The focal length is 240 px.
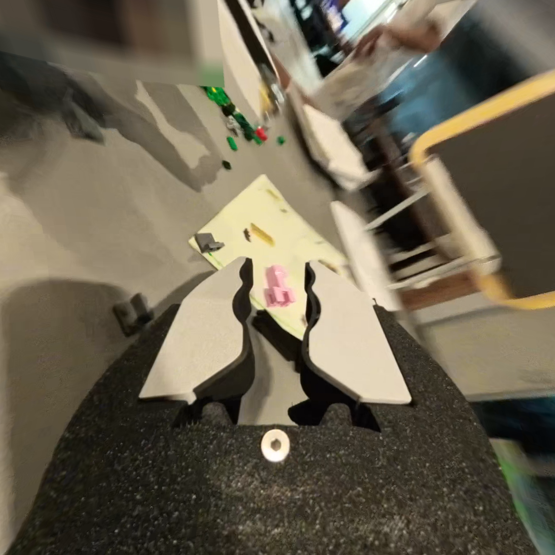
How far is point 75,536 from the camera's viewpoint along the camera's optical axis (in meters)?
0.038

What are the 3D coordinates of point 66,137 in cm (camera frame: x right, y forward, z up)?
(-12.9, 14.7, 8.5)

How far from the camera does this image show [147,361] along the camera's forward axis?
0.071 metres

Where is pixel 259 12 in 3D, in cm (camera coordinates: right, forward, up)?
(-3.6, 47.3, 51.4)

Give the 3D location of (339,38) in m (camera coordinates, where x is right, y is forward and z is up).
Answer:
(0.640, 2.486, 2.441)

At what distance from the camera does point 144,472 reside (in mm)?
45

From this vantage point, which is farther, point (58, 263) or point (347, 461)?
point (58, 263)

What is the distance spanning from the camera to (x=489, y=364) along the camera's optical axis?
2.850 metres

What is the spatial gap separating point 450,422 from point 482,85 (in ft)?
17.464

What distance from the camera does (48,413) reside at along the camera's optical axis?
0.097 meters

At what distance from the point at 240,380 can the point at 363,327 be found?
44mm

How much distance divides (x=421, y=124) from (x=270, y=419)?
529.2 centimetres

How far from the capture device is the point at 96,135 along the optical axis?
16.2 centimetres

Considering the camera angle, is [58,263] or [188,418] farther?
[58,263]

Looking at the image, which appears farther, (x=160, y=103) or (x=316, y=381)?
(x=160, y=103)

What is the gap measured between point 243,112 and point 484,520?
165 millimetres

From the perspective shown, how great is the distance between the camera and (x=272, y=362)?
0.637ft

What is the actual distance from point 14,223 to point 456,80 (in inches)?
219.05

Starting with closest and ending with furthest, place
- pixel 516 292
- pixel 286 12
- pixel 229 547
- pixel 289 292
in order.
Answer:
pixel 229 547 → pixel 289 292 → pixel 516 292 → pixel 286 12

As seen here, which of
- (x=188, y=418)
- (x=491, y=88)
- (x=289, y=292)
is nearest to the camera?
(x=188, y=418)

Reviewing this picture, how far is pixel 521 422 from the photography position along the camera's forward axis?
2.714 meters

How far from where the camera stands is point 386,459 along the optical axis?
0.155ft
